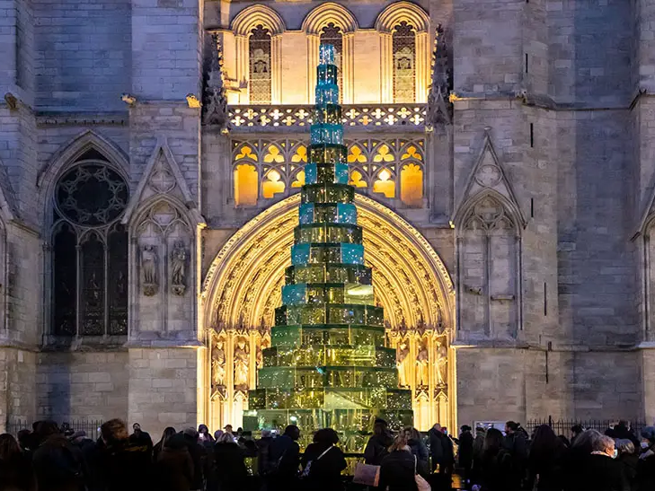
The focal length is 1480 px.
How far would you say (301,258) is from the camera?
63.2ft

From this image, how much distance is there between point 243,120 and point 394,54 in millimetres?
3308

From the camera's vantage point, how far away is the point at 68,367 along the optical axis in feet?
91.3

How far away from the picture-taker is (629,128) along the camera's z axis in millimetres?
27701

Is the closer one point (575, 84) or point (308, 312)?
point (308, 312)

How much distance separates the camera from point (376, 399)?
1834cm

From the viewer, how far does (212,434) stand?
89.3 feet

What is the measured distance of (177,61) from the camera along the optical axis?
89.8ft

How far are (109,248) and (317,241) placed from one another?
32.8ft

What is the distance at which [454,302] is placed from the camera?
27015 mm

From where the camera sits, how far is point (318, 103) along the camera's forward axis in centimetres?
2011

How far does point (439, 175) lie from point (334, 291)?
908cm

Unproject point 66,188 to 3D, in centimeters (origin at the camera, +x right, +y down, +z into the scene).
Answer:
(-501, -108, 2844)

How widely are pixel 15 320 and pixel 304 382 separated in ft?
32.4

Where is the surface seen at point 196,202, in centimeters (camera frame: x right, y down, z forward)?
(-239, -79, 2709)

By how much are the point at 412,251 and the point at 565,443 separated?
12.6 metres

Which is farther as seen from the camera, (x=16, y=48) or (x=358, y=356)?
(x=16, y=48)

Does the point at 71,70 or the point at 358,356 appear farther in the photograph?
the point at 71,70

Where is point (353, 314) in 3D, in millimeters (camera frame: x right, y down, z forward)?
(329, 875, 18766)

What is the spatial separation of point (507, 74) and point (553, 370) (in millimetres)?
5474

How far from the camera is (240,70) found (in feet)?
94.8
